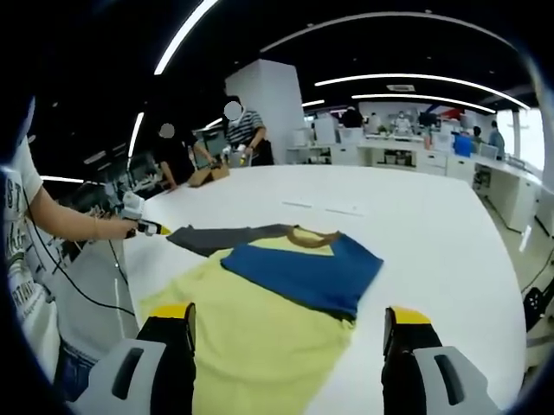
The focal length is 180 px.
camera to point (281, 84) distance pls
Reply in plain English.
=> From where the picture was taken, point (281, 84) is about 2.67 meters away.
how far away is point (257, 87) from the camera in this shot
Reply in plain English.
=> The depth at point (257, 87) is 2.44 meters.
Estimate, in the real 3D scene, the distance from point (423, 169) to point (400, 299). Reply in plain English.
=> Measured point to point, point (423, 169) and point (400, 299) are 2.22 meters apart.
